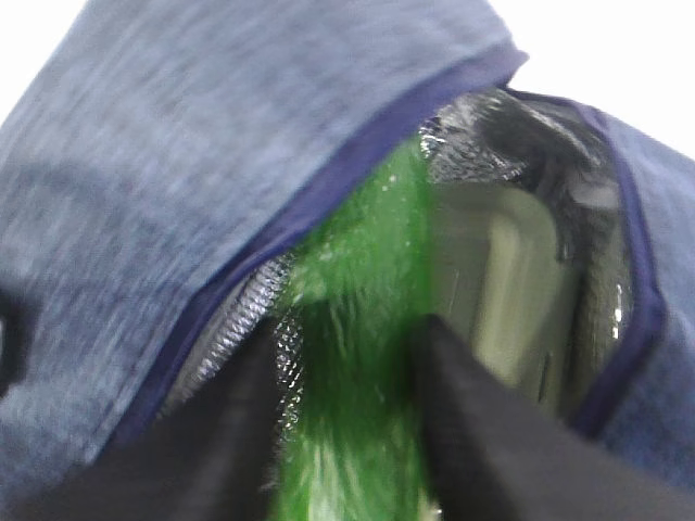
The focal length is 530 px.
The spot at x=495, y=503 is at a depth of 66 millimetres.
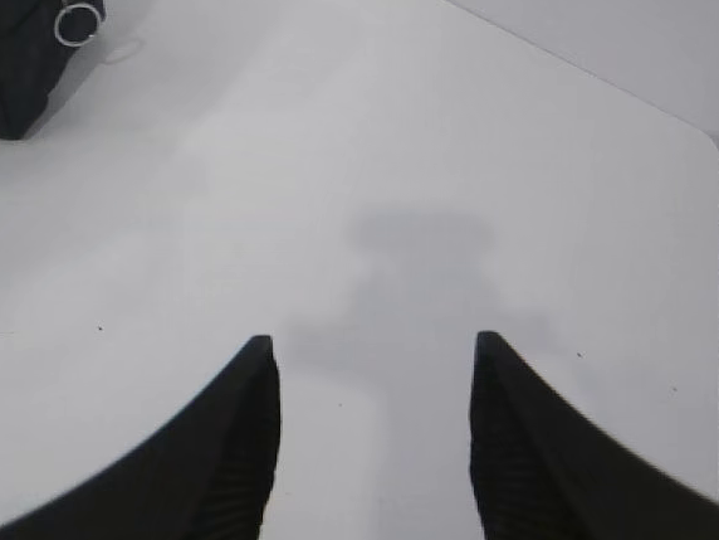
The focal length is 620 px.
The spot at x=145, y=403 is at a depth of 346 millimetres.
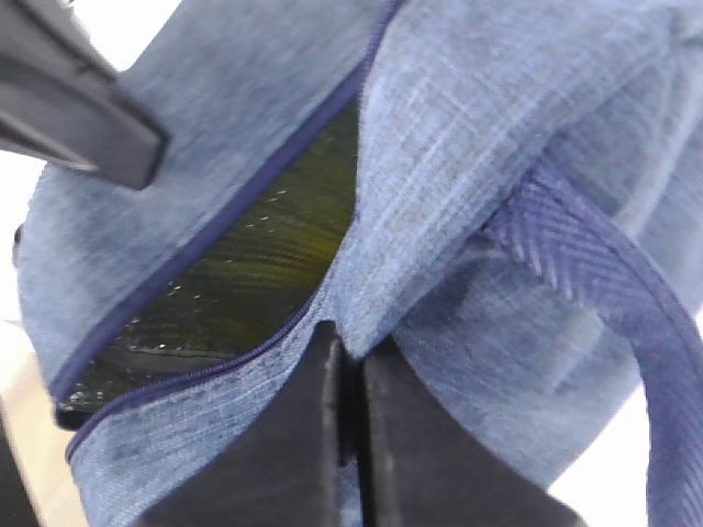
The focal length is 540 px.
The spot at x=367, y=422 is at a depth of 83 millimetres.
